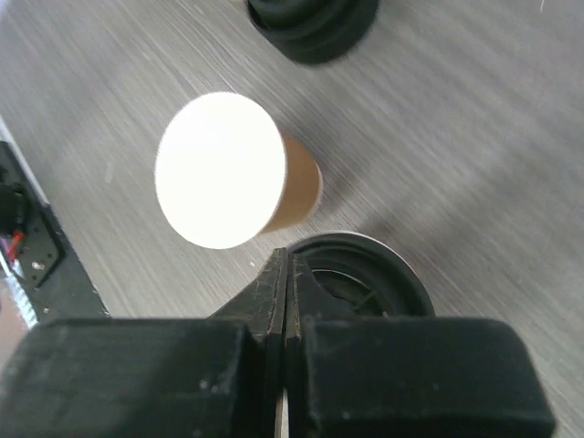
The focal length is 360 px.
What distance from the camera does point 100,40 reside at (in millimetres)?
391

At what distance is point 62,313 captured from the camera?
0.407 m

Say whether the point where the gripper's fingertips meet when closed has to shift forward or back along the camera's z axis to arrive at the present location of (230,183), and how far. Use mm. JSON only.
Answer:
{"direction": "forward", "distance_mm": 49}

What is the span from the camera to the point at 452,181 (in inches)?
9.20

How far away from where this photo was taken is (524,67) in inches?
8.54

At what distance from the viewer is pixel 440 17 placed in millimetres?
238

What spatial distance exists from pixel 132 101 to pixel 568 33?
36.3 cm

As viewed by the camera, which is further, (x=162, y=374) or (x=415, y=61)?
(x=415, y=61)

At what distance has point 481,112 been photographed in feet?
0.743

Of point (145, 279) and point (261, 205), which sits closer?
point (261, 205)

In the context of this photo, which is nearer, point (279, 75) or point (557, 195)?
point (557, 195)

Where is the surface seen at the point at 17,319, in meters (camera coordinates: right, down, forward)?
(-0.351, 0.129, 0.450)

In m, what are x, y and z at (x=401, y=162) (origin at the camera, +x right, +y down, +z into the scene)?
(0.075, -0.039, 0.248)

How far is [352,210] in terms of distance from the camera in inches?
10.34

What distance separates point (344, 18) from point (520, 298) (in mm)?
210

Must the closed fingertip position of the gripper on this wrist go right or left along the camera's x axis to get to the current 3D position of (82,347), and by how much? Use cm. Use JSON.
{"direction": "left", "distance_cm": 1.7}

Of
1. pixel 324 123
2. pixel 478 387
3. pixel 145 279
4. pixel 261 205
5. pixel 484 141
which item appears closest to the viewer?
pixel 478 387

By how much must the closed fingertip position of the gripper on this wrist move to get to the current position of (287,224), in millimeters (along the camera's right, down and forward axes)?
(-1, -14, 96)

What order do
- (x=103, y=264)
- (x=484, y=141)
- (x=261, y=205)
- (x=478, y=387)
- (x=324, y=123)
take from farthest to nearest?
1. (x=103, y=264)
2. (x=324, y=123)
3. (x=484, y=141)
4. (x=261, y=205)
5. (x=478, y=387)

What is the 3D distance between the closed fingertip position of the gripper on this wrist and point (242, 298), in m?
0.057

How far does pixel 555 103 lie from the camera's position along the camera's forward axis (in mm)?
210

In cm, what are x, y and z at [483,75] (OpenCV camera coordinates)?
(12.1, -9.2, 22.6)

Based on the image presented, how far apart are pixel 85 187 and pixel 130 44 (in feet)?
0.533

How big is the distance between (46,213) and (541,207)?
0.495 m

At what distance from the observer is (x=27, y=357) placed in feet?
0.105

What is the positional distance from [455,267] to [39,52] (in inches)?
20.80

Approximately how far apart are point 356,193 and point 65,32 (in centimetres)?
40.8
